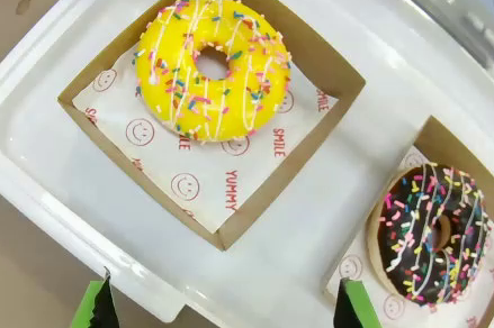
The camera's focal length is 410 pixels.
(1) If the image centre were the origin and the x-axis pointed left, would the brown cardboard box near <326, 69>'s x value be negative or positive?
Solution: negative
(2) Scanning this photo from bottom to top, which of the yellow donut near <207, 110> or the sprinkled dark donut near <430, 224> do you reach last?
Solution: the yellow donut
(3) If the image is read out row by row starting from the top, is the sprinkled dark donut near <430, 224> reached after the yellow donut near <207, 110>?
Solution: yes
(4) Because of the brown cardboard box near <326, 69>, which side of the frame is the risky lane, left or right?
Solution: right
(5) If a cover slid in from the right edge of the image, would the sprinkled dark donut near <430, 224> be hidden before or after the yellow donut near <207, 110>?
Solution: before
